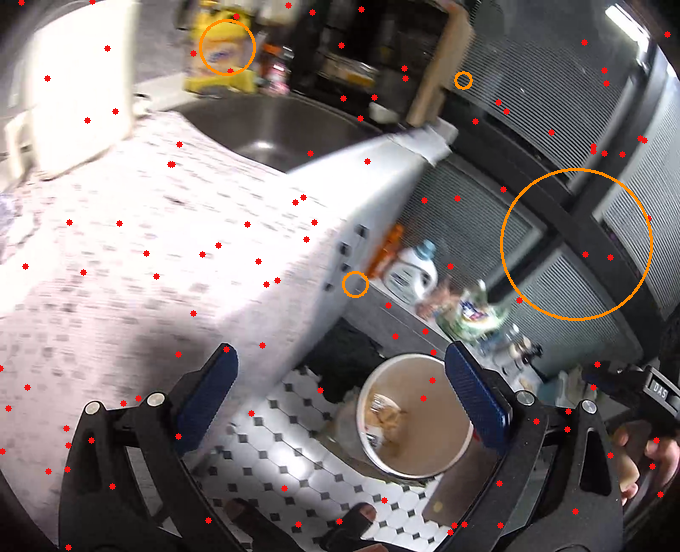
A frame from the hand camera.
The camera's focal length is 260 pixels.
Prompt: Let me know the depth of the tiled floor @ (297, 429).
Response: Roughly 35.3in

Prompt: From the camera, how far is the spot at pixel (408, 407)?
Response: Roughly 23.3in

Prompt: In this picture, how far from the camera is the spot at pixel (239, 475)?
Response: Roughly 28.0in

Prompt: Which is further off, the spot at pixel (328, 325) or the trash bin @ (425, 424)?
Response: The spot at pixel (328, 325)

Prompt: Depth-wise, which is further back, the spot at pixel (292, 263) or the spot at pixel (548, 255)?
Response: The spot at pixel (548, 255)

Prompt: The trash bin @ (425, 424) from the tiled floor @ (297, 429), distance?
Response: Roughly 23.1in

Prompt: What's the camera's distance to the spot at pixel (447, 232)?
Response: Roughly 31.9in

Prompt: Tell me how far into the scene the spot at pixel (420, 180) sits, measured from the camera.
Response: Roughly 30.0in

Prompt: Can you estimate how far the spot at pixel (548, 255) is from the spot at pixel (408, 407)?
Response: Roughly 24.4in

